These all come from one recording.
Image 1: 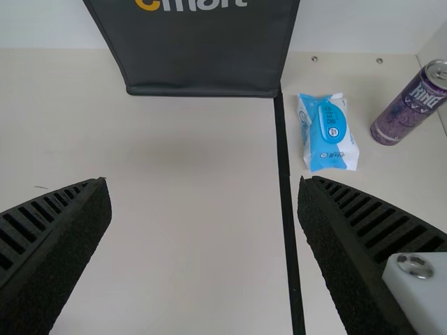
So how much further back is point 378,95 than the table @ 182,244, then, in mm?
Roughly 127 mm farther from the camera.

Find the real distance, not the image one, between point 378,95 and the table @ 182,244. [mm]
Somewhere around 473 mm.

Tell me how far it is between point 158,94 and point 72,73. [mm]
Straight line: 193 mm.

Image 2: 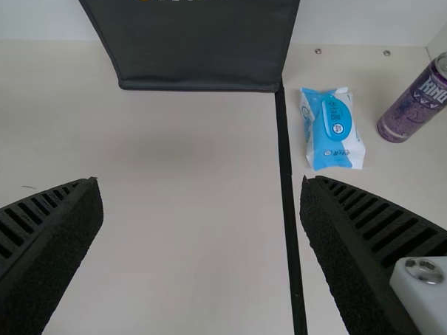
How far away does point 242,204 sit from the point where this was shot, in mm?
It's roughly 448 mm from the lens.

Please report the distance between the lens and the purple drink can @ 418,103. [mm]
That's 411 mm.

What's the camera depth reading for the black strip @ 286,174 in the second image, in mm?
Depth: 470 mm.

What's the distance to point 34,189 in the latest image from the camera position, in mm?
Its depth is about 452 mm.

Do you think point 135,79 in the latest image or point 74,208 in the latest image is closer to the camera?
Point 74,208 in the latest image is nearer.

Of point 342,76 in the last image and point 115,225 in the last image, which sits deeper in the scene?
My answer is point 342,76 in the last image.

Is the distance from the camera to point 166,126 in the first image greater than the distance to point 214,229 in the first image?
Yes

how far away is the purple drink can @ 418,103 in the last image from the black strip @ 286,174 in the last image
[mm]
The distance is about 211 mm.

